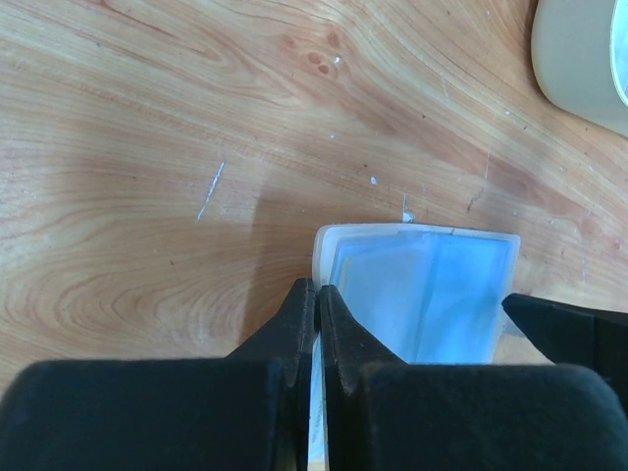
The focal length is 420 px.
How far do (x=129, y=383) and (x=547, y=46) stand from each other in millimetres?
231

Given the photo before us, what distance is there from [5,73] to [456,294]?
207mm

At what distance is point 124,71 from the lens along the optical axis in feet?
0.422

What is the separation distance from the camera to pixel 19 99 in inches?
4.65

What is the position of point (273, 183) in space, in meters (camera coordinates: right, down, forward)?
(-0.015, -0.019, 0.161)

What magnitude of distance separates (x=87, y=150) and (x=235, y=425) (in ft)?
0.402

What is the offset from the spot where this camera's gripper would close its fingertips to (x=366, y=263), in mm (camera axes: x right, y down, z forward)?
(20, -8, 28)

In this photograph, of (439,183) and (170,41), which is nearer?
(170,41)

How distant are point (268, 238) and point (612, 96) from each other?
0.553ft

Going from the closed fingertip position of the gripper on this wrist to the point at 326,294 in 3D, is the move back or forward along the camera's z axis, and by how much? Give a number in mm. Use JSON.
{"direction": "back", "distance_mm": 21}

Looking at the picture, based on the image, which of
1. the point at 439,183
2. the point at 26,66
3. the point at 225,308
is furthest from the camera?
the point at 439,183

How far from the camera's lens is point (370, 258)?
0.584 feet

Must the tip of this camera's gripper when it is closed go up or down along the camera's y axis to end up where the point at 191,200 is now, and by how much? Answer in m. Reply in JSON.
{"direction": "up", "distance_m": 0.032}

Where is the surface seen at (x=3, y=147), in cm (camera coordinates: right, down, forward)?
(-8.7, -2.4, 11.9)

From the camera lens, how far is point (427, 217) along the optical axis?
0.205 meters

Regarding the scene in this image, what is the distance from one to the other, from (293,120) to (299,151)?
0.039ft

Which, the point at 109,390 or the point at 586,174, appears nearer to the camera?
the point at 109,390

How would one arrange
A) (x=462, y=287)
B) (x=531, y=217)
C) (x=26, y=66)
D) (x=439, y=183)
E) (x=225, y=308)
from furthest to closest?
(x=531, y=217)
(x=462, y=287)
(x=439, y=183)
(x=225, y=308)
(x=26, y=66)

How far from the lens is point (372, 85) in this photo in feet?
0.566

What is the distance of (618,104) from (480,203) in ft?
0.247

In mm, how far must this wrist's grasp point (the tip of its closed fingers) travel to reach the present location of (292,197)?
40

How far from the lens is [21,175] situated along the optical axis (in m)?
0.122

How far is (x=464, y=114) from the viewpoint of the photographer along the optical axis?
0.660ft

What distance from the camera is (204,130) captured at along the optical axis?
0.144 m

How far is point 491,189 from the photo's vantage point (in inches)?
8.78

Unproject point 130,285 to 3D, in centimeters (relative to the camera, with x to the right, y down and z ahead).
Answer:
(-6.2, 1.7, 14.4)

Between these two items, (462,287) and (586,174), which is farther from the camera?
(586,174)
